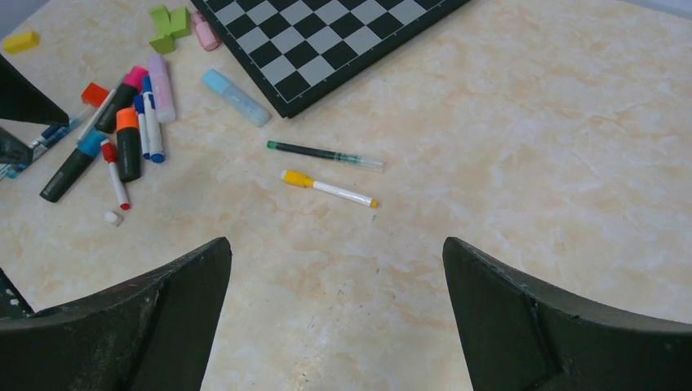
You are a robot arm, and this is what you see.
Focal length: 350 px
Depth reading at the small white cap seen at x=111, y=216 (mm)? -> 414 millimetres
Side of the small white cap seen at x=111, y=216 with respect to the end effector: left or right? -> left
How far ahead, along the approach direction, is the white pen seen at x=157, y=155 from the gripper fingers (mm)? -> 241 millimetres
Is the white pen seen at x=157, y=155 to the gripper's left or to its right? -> left
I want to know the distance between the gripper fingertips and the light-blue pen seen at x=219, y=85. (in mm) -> 386 millimetres
